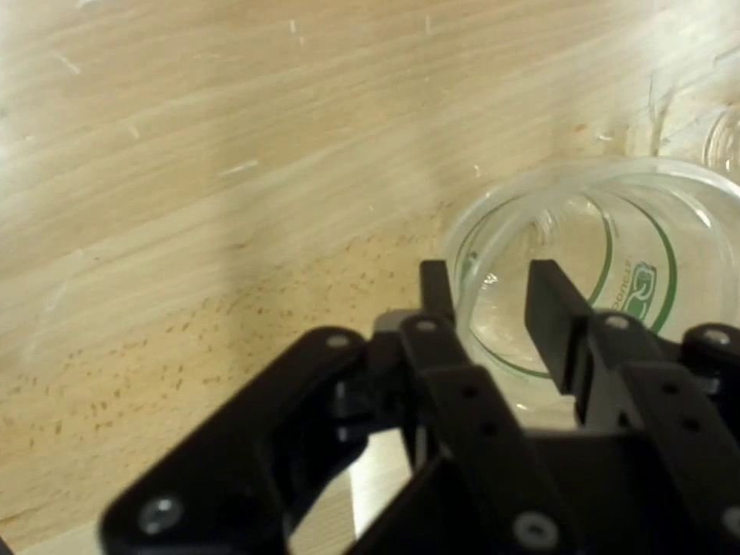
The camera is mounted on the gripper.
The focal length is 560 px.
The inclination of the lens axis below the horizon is 71 deg.
